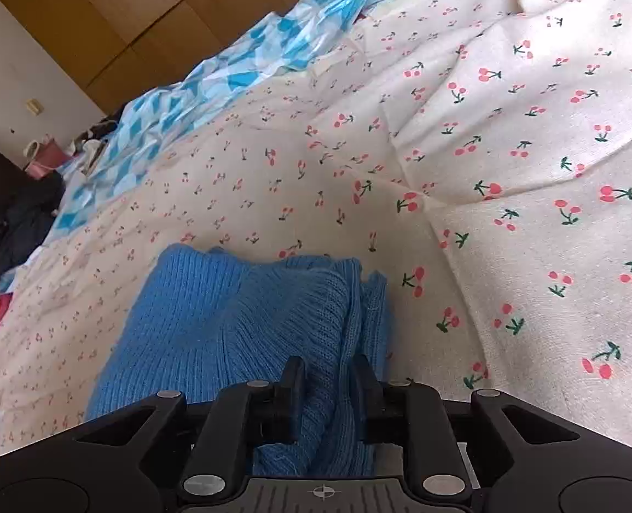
In this image, the depth of the spot at (247, 20) is roughly 192.8 cm.
From the viewpoint of this photo, the spot at (112, 7) is 174.1 cm away.
Of the spot at (575, 435) and the spot at (627, 75), the more distant from the viewpoint is the spot at (627, 75).
Checking the spot at (526, 47) against the spot at (413, 337), the one with less depth is the spot at (413, 337).
From the lens, the spot at (494, 233) is about 16.3 cm away.
As the crow flies, the spot at (112, 7) to the spot at (494, 233) is 241.6 cm.
